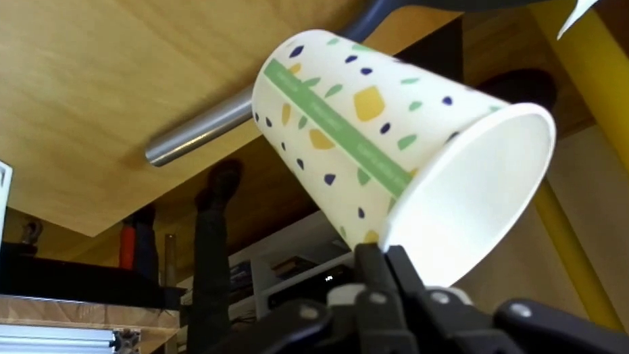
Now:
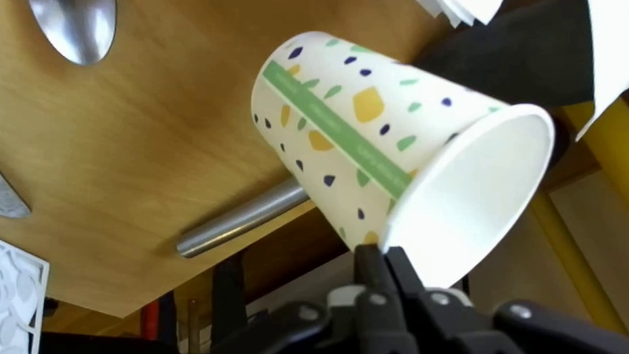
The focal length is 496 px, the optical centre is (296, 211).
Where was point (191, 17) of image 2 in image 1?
out of view
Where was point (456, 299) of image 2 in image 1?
on the gripper
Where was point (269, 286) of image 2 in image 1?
[252, 238]
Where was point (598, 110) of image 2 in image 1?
[582, 0]
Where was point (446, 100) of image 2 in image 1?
moved
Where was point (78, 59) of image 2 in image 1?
out of view
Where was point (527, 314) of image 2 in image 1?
on the gripper
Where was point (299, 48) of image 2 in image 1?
moved
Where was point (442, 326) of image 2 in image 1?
on the gripper
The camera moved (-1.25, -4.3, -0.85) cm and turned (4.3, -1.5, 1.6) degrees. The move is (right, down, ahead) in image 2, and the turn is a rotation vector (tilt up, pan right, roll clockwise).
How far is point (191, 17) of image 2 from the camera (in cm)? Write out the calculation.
Same point in image 1: out of view, so can't triangulate
Depth by eye: about 26.7 cm
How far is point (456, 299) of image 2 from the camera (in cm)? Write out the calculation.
Same point in image 1: it moves with the camera, so can't triangulate
Depth by eye: about 12.7 cm
